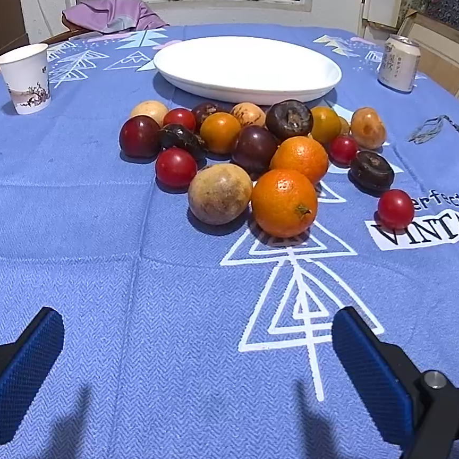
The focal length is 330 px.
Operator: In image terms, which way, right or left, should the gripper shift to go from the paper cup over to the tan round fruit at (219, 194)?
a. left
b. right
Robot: b
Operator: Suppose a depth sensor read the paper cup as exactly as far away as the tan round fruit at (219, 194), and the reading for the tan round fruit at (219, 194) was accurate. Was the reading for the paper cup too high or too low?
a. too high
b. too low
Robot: b
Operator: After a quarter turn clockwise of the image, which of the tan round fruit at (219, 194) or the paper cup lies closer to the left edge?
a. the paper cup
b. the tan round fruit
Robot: b
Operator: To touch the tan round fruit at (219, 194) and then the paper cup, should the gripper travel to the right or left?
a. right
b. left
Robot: b
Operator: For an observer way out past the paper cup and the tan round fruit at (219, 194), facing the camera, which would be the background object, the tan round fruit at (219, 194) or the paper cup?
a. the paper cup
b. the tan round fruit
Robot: b
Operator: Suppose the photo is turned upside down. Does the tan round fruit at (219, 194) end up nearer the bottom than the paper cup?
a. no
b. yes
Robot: a
